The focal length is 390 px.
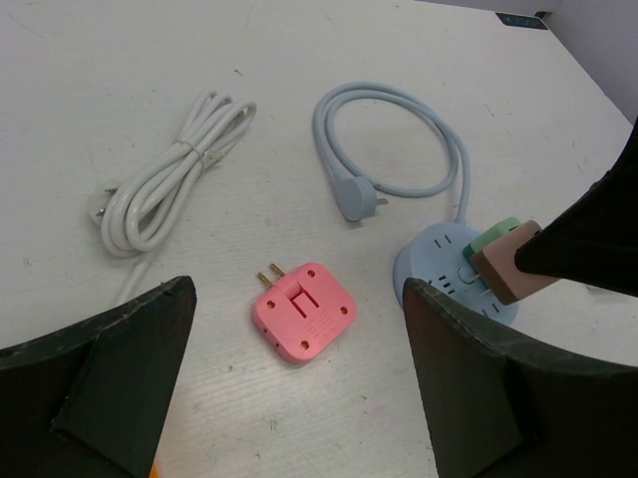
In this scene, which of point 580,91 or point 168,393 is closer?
point 168,393

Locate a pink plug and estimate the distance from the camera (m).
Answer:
[302, 312], 0.274 m

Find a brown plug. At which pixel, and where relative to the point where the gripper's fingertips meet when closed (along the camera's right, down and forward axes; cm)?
(506, 260), offset (13.3, -0.5, 10.5)

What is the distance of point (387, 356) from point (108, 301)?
0.20 meters

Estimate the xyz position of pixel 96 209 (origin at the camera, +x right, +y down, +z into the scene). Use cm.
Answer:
(-14.3, -2.2, 25.7)

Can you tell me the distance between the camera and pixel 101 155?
307 millimetres

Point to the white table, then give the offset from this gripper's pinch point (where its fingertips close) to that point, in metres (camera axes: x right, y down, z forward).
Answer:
[79,60], offset (-0.203, -0.181, 0.198)

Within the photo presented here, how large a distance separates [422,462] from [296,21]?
477 mm

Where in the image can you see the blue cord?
(402, 100)

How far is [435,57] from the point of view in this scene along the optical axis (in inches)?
20.61

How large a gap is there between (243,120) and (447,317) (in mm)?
286

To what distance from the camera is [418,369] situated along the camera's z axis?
130mm

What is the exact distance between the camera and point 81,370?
0.08 metres

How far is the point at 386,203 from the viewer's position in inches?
13.62

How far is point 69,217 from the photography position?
0.904 feet

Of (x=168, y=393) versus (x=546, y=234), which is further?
(x=546, y=234)

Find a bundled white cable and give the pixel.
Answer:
(169, 189)

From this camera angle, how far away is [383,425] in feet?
0.88

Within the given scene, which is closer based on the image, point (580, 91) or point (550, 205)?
point (550, 205)

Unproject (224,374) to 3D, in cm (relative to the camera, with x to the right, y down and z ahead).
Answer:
(-5.7, 8.6, 25.5)

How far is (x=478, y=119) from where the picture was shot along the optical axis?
48.1 centimetres

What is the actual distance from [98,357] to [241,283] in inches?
8.01
